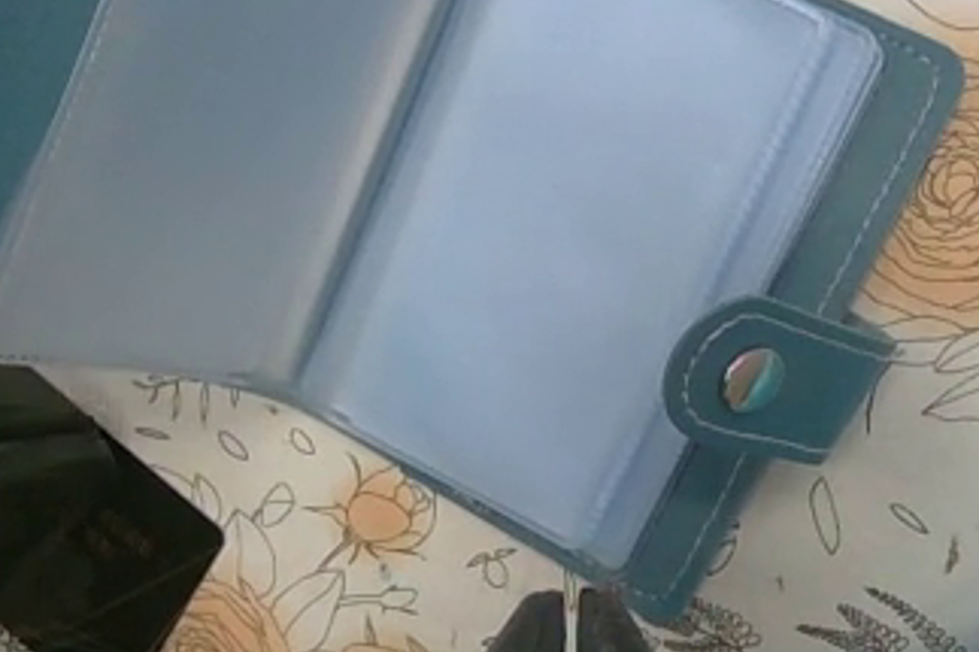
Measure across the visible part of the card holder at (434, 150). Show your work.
Actual span ~ 12.2 cm
Edge pixels: (89, 22), (870, 376)
Span in pixels = sqrt((870 - 89)**2 + (376 - 22)**2) = 857 px
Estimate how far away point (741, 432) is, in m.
0.167
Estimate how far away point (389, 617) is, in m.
0.229
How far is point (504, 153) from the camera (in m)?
0.197
